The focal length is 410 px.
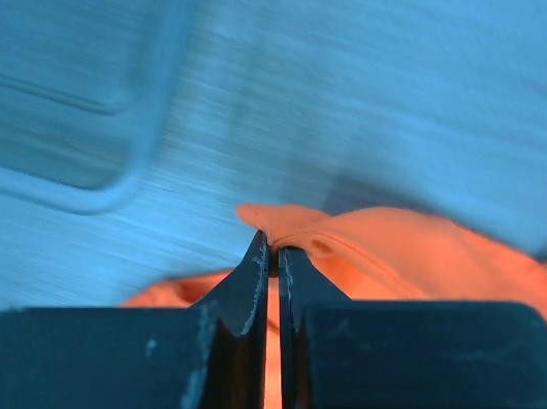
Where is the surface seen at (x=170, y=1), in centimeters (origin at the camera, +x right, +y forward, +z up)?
(-8.2, 32.0, 16.2)

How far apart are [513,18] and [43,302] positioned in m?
0.447

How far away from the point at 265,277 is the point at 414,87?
259 millimetres

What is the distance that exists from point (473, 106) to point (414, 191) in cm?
8.0

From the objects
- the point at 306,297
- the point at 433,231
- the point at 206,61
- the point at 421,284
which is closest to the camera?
the point at 306,297

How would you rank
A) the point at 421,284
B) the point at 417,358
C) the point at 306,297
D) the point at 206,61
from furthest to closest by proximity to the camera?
the point at 206,61
the point at 421,284
the point at 306,297
the point at 417,358

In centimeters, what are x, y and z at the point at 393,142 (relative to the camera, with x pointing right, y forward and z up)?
(9.5, 31.5, 4.9)

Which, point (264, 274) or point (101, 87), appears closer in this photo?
point (264, 274)

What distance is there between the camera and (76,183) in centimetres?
34.0

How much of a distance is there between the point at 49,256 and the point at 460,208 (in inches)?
13.49

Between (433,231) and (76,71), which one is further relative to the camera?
(76,71)

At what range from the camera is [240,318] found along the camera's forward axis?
0.250 ft

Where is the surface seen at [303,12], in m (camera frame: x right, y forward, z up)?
(0.024, 0.312, 0.150)

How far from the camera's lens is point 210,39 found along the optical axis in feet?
1.050

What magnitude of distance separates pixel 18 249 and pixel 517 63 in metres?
0.435

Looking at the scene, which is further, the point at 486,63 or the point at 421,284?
the point at 486,63

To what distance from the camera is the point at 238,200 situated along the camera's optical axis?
33.0 cm

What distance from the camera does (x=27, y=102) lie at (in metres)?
0.337

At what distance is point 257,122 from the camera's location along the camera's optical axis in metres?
0.323

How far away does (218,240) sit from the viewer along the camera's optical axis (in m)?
0.335

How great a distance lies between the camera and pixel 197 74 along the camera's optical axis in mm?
323

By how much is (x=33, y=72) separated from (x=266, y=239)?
0.302 meters

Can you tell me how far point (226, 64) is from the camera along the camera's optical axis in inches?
12.62
